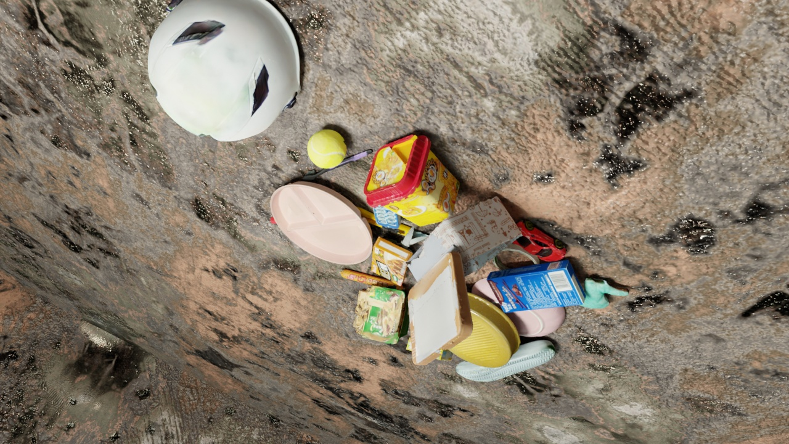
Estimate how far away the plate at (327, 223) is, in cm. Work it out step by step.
Edge pixels: (274, 191), (371, 253)
Physical span ~ 23.3 cm
Apparent span = sqrt((371 - 274)**2 + (253 - 191)**2) = 115 px
Focal length ~ 570 px
Depth = focal length * physical span / apparent span = 570 * 23.3 / 115 = 115.5 cm
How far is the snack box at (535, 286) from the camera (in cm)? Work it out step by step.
Edge pixels: (494, 294), (578, 281)
Physical span ~ 15.4 cm
Apparent span = sqrt((578 - 494)**2 + (294 - 281)**2) = 85 px
Depth = focal length * physical span / apparent span = 570 * 15.4 / 85 = 103.3 cm
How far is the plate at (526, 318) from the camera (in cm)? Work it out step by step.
Edge pixels: (471, 291), (561, 324)
Physical span ~ 19.4 cm
Apparent span = sqrt((561 - 471)**2 + (324 - 291)**2) = 96 px
Depth = focal length * physical span / apparent span = 570 * 19.4 / 96 = 115.2 cm
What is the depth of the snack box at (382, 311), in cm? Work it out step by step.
Edge pixels: (385, 287), (375, 340)
Physical span ~ 12.4 cm
Apparent span = sqrt((385 - 375)**2 + (340 - 287)**2) = 54 px
Depth = focal length * physical span / apparent span = 570 * 12.4 / 54 = 130.9 cm
